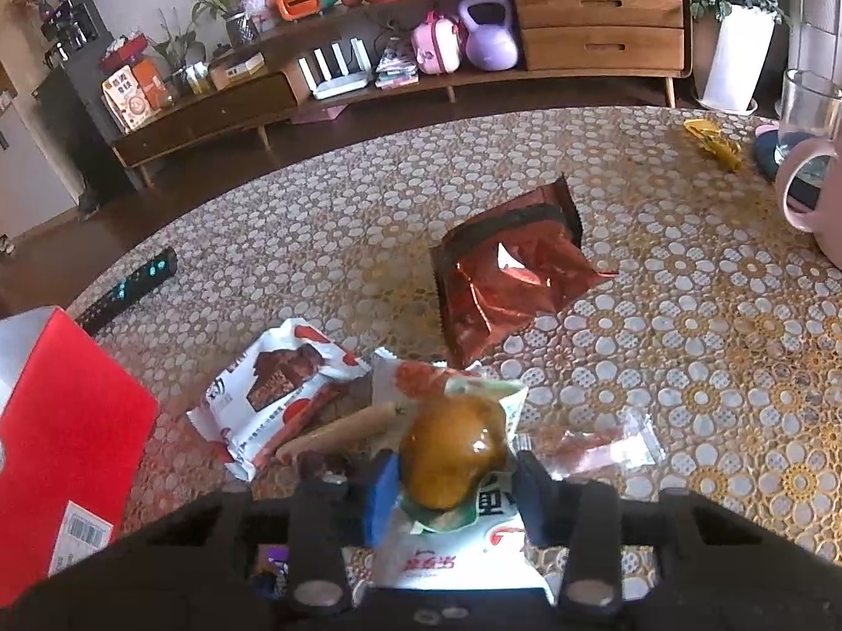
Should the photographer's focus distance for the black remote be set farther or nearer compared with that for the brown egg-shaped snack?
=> farther
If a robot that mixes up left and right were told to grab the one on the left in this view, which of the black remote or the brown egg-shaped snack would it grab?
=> the brown egg-shaped snack
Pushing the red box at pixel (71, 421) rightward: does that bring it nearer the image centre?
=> yes
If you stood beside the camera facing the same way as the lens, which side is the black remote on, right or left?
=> left
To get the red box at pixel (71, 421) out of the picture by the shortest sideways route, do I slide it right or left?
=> left
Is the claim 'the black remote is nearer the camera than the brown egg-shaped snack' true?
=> no
